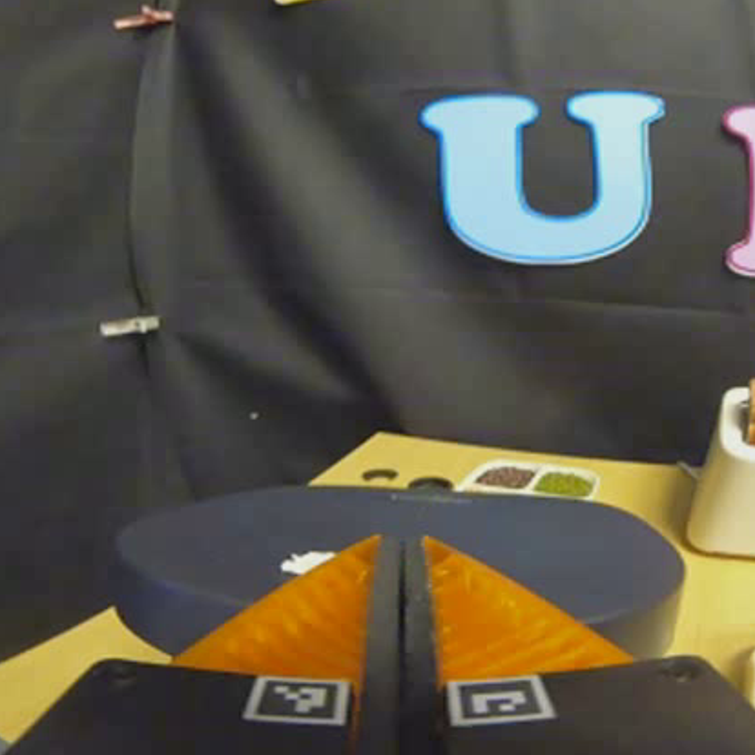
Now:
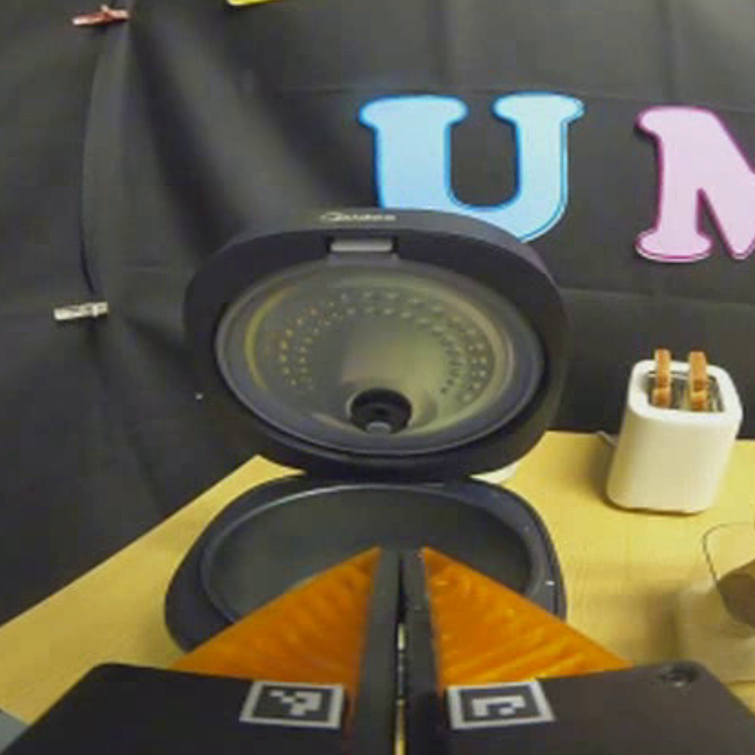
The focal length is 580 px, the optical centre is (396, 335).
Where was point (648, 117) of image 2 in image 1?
[735, 117]
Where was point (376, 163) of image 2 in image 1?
[442, 169]
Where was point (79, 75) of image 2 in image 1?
[123, 80]
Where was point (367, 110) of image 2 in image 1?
[430, 112]
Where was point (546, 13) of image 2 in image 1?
[615, 7]
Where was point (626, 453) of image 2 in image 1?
[712, 491]
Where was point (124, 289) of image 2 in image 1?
[177, 303]
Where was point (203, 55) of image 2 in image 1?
[252, 57]
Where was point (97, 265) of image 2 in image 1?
[147, 278]
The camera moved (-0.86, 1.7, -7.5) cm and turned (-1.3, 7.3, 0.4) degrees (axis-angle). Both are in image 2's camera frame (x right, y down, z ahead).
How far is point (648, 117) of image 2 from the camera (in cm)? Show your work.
Same point in image 1: (735, 117)
Lens distortion: too large to triangulate
Depth ≈ 76.2 cm
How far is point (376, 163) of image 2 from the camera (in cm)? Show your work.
Same point in image 1: (442, 169)
Lens distortion: too large to triangulate
Depth ≈ 88.6 cm
